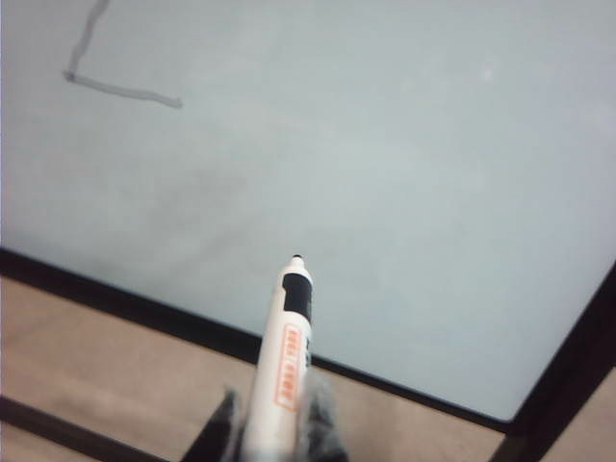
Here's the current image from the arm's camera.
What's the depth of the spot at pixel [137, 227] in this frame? About 45.0 centimetres from the camera.
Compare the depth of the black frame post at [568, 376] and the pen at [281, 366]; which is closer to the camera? That's the pen.
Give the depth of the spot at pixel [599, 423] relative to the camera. Looks like 124.6 centimetres.
